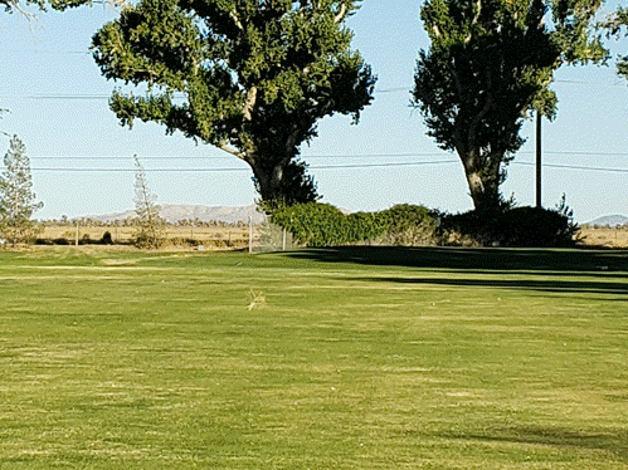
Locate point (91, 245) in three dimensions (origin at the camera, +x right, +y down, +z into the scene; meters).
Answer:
(-9.94, 0.46, 66.63)

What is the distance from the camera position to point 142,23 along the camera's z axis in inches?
2724

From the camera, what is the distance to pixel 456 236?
2661 inches

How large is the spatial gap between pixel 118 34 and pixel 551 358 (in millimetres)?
56600

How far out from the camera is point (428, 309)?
22.8m

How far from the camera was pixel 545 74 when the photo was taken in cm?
7204

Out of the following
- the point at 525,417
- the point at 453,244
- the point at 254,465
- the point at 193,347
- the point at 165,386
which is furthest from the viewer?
the point at 453,244

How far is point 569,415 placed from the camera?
34.6 ft

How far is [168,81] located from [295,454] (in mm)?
61120

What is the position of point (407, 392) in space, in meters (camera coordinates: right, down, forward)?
(0.76, 1.28, 11.92)

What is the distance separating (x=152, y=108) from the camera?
69.2 meters

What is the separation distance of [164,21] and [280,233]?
1285cm

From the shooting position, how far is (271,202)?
6586 cm

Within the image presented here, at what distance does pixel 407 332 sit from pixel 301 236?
1789 inches

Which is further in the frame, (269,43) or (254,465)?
(269,43)

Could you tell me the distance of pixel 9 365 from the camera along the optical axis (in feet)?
47.2

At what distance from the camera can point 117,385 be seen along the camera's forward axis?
1261 centimetres

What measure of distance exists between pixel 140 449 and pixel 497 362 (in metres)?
6.04

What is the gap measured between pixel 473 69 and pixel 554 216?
29.7ft

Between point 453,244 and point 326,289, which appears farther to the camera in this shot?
point 453,244

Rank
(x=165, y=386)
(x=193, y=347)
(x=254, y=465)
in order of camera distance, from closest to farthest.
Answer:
1. (x=254, y=465)
2. (x=165, y=386)
3. (x=193, y=347)

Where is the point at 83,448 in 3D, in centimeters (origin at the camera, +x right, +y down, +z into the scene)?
(-141, 131, 920)

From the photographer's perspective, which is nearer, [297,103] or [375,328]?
[375,328]
